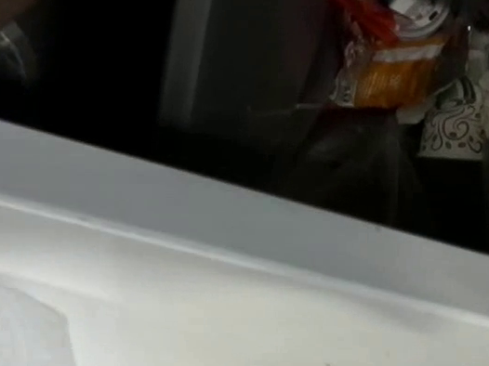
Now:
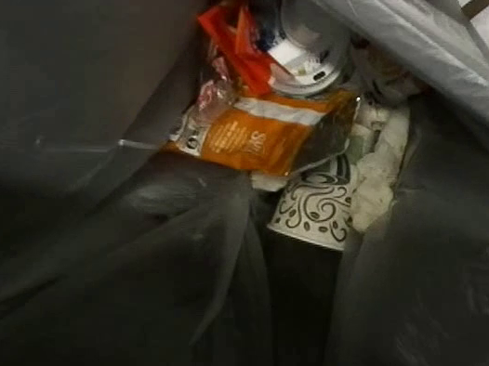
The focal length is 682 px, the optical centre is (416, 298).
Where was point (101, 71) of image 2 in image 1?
[277, 48]
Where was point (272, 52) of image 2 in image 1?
[393, 6]
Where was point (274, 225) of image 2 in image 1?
[422, 152]
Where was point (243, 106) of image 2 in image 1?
[378, 57]
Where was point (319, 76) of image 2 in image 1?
[433, 16]
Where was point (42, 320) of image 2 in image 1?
hidden
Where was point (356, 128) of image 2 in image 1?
[472, 53]
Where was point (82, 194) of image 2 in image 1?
[278, 151]
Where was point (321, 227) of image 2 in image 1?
[460, 143]
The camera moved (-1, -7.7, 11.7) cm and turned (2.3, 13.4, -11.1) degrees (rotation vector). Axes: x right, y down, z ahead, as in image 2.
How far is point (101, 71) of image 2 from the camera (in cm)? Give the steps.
Match in image 1: (277, 48)
Lens distortion: small
With the camera's turn undone = (277, 48) rotated by (-2.3, -13.4, 11.1) degrees = (157, 23)
Shift in x = 157 - 101 = 56 px
Pixels from centre = 157 - 416 = -259 px
Depth = (focal length * move right - pixels from centre * move ahead) / shift = (682 * (-1) - (-259) * 11.7) / 56 = (-682 - (-3030.3)) / 56 = 2348.3 / 56 = 41.9 cm
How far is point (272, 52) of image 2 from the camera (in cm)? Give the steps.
Match in image 1: (393, 6)
Lens distortion: small
With the camera's turn undone = (393, 6) rotated by (-2.3, -13.4, 11.1) degrees = (288, 16)
Shift in y = 16 - 52 = -36 px
Pixels from centre = 16 - 298 = -282 px
Depth = (focal length * move down - pixels from centre * move ahead) / shift = (682 * (-7.7) - (-282) * 11.7) / (-36) = (-5251.4 - (-3299.4)) / (-36) = -1952 / (-36) = 54.2 cm
